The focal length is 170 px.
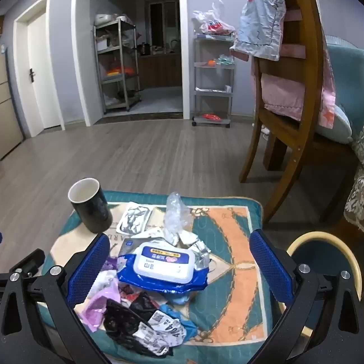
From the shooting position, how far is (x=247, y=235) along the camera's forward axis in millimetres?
365

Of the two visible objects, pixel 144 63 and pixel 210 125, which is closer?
pixel 210 125

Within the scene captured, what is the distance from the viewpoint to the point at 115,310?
192 mm

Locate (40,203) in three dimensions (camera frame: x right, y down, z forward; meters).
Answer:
(-0.853, 0.123, 0.776)

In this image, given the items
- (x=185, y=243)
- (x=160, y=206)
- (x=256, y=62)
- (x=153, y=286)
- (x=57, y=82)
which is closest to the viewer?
(x=153, y=286)

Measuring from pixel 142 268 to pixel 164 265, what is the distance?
35 millimetres

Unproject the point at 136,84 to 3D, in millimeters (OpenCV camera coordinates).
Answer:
(-702, -1497, 2282)

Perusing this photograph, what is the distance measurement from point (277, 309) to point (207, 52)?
168.6 cm

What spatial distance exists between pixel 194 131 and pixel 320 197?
1.076m

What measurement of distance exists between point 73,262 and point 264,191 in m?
0.893

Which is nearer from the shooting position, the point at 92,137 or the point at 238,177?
the point at 238,177

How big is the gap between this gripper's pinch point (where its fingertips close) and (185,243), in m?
0.230

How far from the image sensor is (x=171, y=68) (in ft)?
9.163

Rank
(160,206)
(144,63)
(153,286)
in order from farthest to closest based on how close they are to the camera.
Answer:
(144,63), (160,206), (153,286)

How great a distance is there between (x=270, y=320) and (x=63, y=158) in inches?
60.80

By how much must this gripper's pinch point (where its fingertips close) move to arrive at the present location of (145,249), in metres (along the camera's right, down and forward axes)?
(-0.062, 0.077, 0.144)

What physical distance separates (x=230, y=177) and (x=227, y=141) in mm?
457

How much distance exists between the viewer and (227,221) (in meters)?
0.403

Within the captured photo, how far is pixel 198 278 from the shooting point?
0.234 meters

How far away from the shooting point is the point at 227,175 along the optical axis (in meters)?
0.933

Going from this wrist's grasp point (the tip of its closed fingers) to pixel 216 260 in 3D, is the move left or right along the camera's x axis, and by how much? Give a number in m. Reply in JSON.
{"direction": "right", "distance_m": 0.073}

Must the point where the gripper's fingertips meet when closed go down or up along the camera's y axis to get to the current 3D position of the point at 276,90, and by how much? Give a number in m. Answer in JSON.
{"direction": "up", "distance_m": 0.334}

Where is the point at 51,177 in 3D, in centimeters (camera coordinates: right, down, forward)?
(-93.3, -4.1, 97.6)

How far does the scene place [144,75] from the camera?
2.898m

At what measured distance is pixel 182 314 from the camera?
0.787ft

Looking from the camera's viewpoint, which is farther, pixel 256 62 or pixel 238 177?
pixel 238 177

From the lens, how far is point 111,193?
18.97 inches
